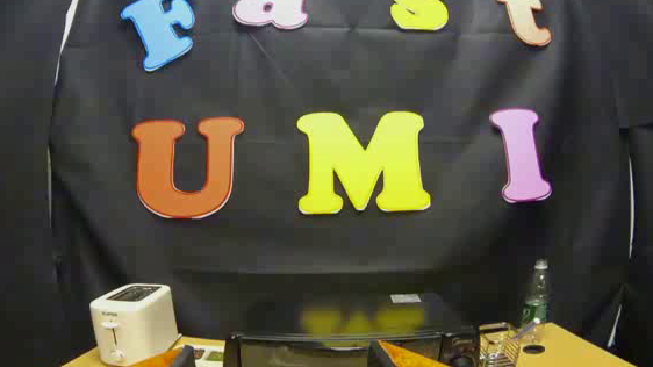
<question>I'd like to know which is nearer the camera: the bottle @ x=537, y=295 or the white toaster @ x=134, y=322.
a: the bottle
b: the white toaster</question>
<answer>b</answer>
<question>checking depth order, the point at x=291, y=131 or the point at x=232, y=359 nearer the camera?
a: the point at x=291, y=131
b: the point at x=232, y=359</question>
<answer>b</answer>
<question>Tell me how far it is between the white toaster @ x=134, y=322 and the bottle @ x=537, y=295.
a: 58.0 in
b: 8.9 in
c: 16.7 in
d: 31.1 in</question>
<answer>d</answer>
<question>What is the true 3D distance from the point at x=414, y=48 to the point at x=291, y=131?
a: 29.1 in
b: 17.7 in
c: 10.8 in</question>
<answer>b</answer>
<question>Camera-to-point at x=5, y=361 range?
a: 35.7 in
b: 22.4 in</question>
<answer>b</answer>
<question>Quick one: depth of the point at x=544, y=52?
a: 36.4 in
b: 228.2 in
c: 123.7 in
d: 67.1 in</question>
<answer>a</answer>
